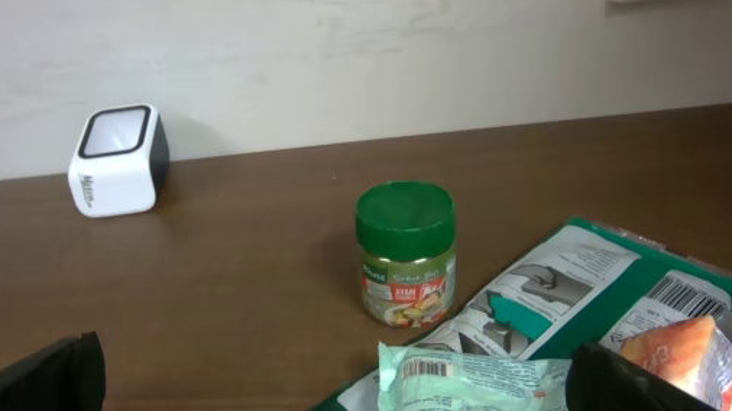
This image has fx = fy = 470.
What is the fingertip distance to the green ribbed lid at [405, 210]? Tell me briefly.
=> From the end effector fingertips to the green ribbed lid at [405, 210] it is 21.4 centimeters.
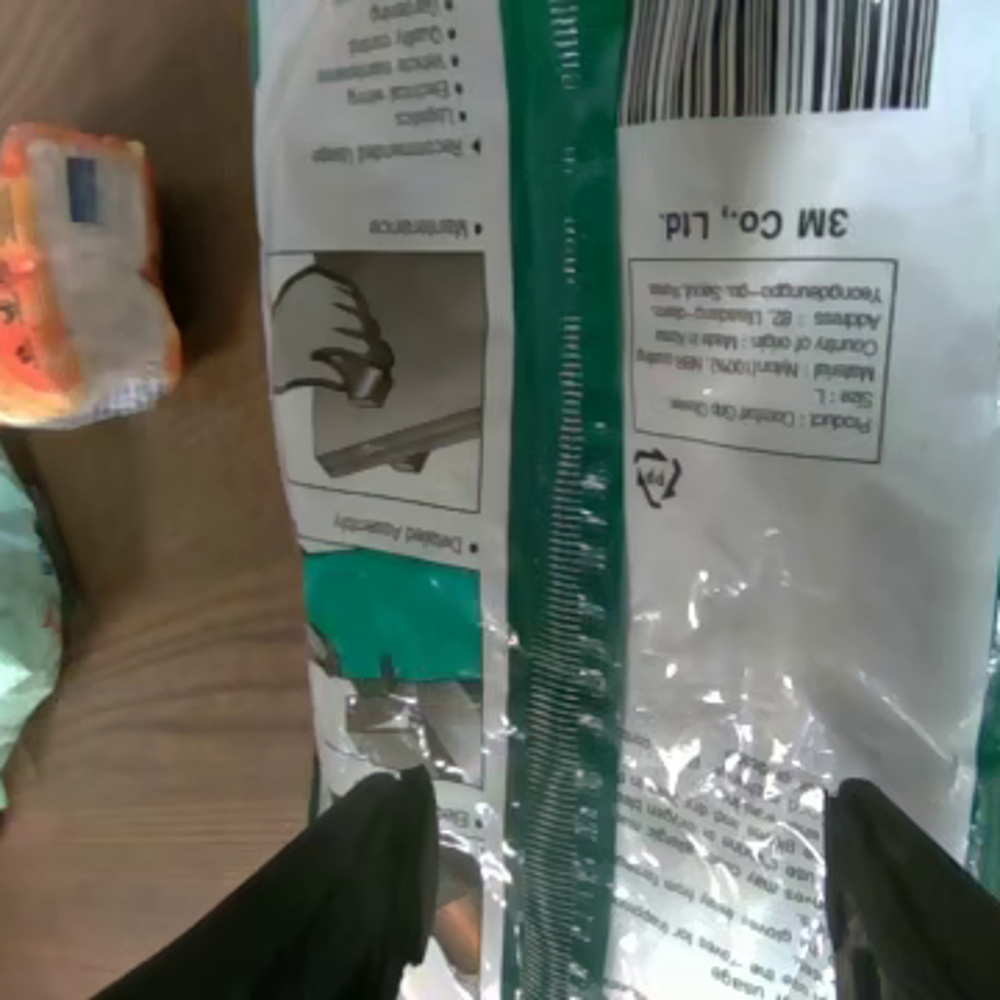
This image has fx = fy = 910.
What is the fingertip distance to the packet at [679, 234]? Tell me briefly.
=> From the end effector fingertips to the packet at [679, 234] it is 6.8 centimeters.
